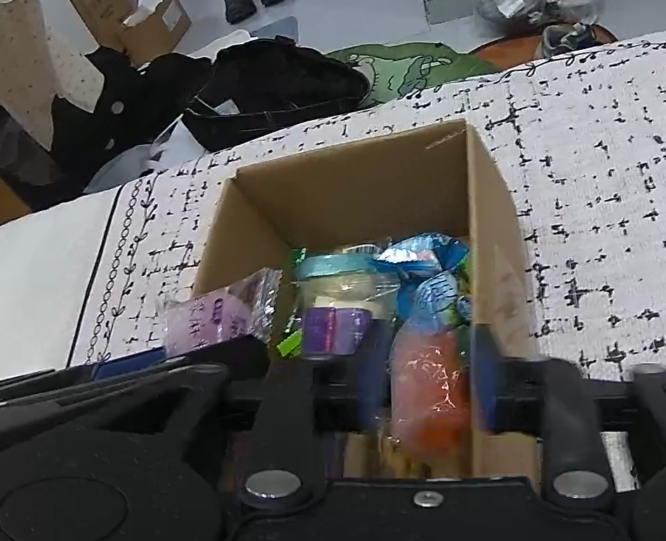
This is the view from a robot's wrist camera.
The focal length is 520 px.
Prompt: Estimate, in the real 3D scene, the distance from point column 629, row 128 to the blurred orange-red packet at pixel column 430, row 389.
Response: 0.291 meters

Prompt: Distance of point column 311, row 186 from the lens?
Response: 0.317 meters

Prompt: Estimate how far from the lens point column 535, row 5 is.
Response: 1.033 meters

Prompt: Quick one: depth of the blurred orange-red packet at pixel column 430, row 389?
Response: 0.129 meters

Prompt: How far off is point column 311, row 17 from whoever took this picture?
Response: 1.534 meters

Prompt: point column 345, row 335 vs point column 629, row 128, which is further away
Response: point column 629, row 128

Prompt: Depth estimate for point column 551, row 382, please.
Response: 0.085 meters

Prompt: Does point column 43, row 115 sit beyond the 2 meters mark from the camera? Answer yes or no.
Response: no

